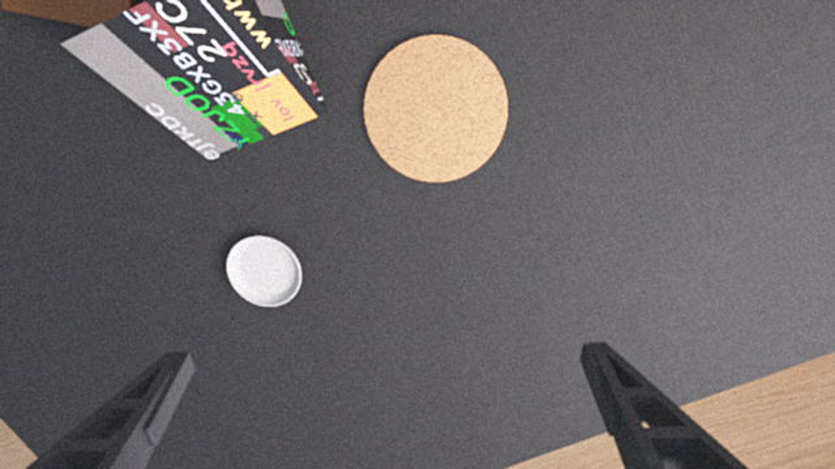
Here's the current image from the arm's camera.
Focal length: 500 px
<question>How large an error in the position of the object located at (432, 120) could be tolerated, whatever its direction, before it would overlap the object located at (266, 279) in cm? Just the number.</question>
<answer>10.6</answer>
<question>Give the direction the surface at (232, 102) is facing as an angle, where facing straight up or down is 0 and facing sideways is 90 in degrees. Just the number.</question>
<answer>44</answer>
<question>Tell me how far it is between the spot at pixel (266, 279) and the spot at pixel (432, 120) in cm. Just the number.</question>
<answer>18.9</answer>
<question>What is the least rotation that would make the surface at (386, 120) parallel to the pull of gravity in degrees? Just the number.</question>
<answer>90</answer>
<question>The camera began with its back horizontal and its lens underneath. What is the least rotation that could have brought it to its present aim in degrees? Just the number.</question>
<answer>21</answer>
